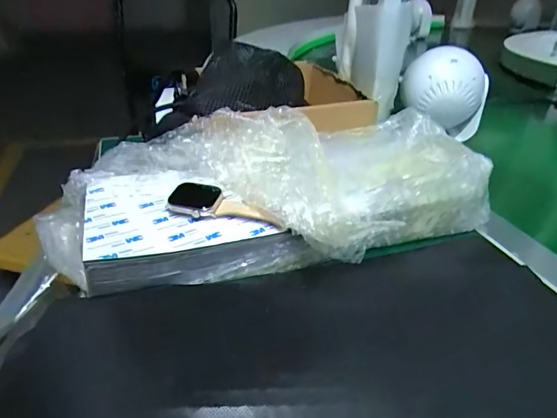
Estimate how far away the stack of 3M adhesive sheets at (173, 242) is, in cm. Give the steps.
Opposite edges: (83, 263), (290, 233)
Physical size ~ 17.7 cm
Size in pixels = sqrt((290 - 83)**2 + (263 - 233)**2) = 209 px
Focal length ~ 420 px
Distance from the camera = focal length * physical size / size in pixels = 420 * 17.7 / 209 = 35.6 cm
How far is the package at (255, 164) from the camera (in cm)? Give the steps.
Opposite edges: (37, 219), (491, 173)
Physical size ~ 40.4 cm
Size in pixels = sqrt((491 - 37)**2 + (219 - 173)**2) = 456 px
Distance from the camera = focal length * physical size / size in pixels = 420 * 40.4 / 456 = 37.2 cm
